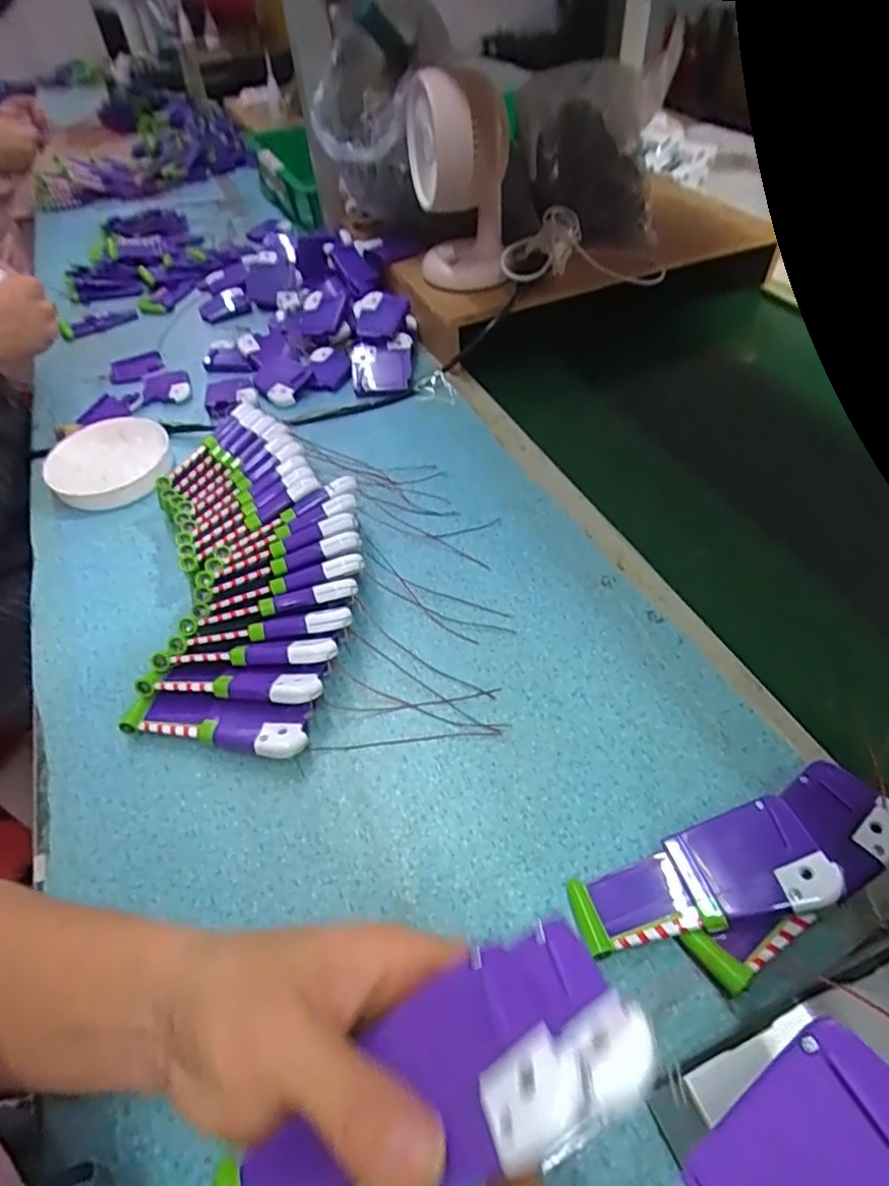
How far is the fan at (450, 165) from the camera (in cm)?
64.3
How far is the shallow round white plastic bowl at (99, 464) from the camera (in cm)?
57.9
